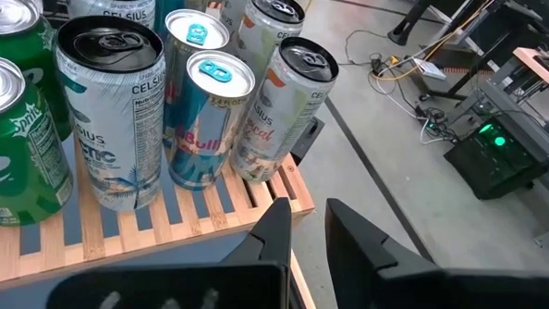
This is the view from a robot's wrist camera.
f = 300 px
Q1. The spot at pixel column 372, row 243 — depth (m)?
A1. approximately 0.068 m

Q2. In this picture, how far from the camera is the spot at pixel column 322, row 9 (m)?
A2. approximately 3.497 m

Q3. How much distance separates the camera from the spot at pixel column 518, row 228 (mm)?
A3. approximately 2148 mm

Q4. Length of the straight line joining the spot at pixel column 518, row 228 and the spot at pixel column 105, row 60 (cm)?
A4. approximately 284.1 cm

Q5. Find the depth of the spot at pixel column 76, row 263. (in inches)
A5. approximately 9.3 in

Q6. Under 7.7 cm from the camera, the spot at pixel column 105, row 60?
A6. no

